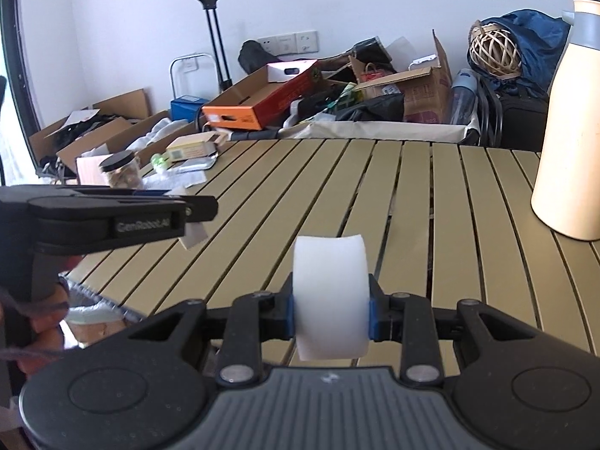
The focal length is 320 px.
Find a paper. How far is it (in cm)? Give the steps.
Location: (331, 295)
Edges: (293, 298), (369, 297)
Apparent span = sqrt((369 - 293)^2 + (298 - 297)^2) = 76 px
Physical span ≈ 2.7 cm
Distance = focal length * physical span / apparent span = 320 * 2.7 / 76 = 11.4 cm
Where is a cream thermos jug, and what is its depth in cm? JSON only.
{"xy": [593, 111], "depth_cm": 26.5}
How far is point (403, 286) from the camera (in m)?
0.329
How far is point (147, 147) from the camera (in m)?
0.875
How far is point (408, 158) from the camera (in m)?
0.601
